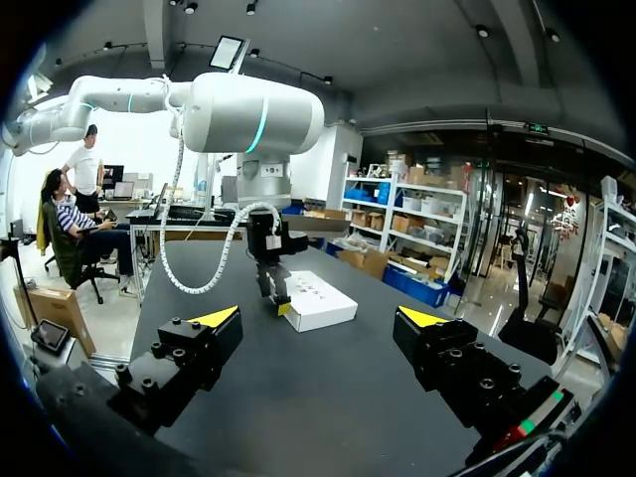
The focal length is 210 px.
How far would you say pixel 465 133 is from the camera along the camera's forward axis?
9.495 ft

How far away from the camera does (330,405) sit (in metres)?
0.201

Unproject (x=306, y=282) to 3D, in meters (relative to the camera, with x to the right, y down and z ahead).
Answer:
(-0.034, 0.107, 0.505)

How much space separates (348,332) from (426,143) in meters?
4.511

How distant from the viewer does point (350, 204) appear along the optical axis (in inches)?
162.00

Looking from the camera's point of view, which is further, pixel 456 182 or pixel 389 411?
pixel 456 182

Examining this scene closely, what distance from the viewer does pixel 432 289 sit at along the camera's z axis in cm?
204.5

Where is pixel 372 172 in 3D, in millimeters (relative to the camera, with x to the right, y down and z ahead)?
(920, -1188, 3531)

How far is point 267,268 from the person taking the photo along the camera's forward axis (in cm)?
37.5

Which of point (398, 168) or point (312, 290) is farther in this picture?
point (398, 168)

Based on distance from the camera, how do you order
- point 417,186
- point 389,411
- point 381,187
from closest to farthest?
1. point 389,411
2. point 417,186
3. point 381,187

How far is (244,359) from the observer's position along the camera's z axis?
0.851 feet

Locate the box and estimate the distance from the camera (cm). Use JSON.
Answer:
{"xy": [323, 296], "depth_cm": 43.7}

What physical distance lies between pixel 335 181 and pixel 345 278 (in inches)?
142.11

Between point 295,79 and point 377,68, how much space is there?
1.481 meters

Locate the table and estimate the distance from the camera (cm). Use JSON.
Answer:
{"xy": [298, 407], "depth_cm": 19.2}

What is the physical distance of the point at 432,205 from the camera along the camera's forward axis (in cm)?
248.4

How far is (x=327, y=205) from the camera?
4042 mm

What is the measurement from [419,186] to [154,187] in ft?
13.132
